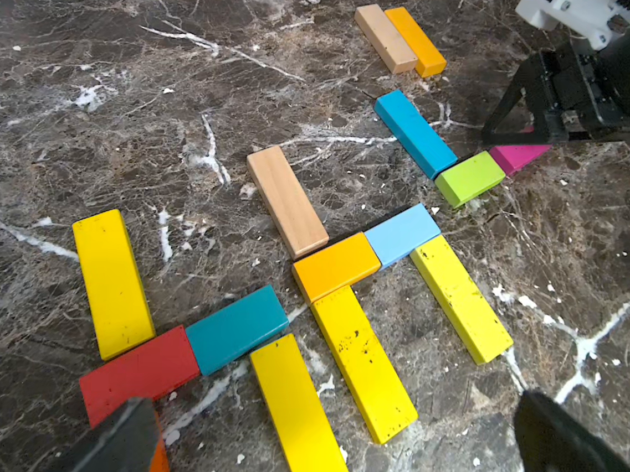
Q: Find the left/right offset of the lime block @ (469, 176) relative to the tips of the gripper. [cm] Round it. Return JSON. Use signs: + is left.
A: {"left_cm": -13}
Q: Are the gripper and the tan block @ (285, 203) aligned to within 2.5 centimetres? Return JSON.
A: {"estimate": false}
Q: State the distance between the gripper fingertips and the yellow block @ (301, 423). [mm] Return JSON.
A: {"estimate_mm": 147}
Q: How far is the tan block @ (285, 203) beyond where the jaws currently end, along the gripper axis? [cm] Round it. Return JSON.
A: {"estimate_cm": 20}
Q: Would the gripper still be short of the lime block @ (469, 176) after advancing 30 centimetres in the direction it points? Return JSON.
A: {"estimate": false}
